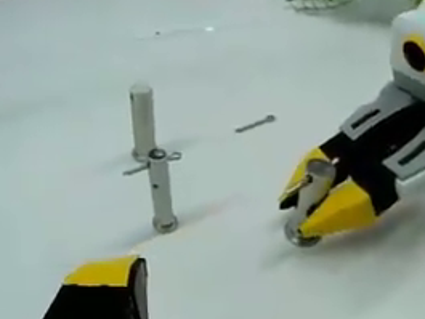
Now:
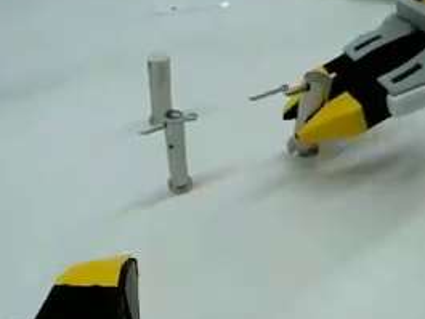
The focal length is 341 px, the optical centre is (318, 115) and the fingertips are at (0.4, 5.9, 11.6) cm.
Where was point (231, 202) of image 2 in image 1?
[221, 243]
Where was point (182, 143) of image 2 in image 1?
[166, 183]
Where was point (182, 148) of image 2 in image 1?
[166, 188]
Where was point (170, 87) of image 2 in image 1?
[153, 122]
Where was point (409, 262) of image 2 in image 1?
[408, 310]
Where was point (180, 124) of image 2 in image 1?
[164, 164]
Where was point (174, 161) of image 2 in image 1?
[158, 200]
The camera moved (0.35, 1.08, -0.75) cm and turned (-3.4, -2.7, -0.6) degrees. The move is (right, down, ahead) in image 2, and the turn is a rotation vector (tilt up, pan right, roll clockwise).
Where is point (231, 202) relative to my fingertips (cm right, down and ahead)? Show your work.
In image 1: (221, 243)
Lens distortion: too large to triangulate
Depth by eye ≈ 23.2 cm
Right of the camera ≈ -6.2 cm
Down from the camera ≈ 6.2 cm
From the fingertips = (right, down, depth) - fingertips = (-6.2, 6.2, 23.2) - (0.4, 5.9, 11.6) = (-6.6, 0.3, 11.6) cm
Would closing now pinch that exact spot? no
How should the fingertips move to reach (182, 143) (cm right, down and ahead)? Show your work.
In image 1: (166, 183)
Lens distortion: too large to triangulate
Depth by eye ≈ 20.9 cm
Right of the camera ≈ -8.9 cm
Down from the camera ≈ 1.8 cm
From the fingertips = (right, down, depth) - fingertips = (-8.9, 1.8, 20.9) - (0.4, 5.9, 11.6) = (-9.3, -4.1, 9.3) cm
Would closing now pinch that exact spot? no
